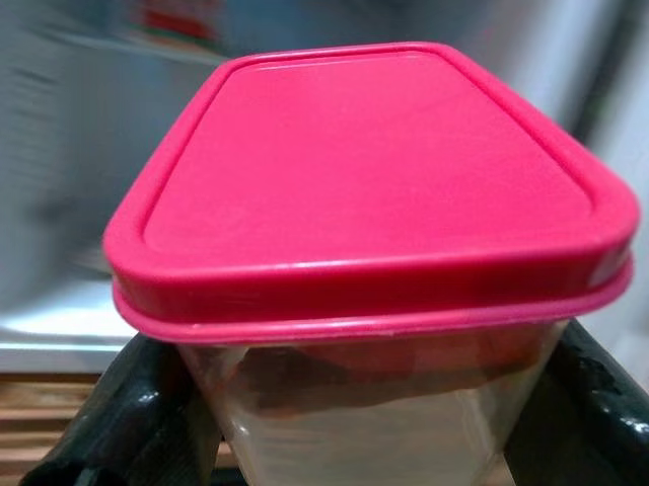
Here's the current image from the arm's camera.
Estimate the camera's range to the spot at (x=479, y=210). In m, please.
0.055
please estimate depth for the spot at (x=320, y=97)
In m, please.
0.084
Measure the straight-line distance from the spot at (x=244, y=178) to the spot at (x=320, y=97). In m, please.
0.031
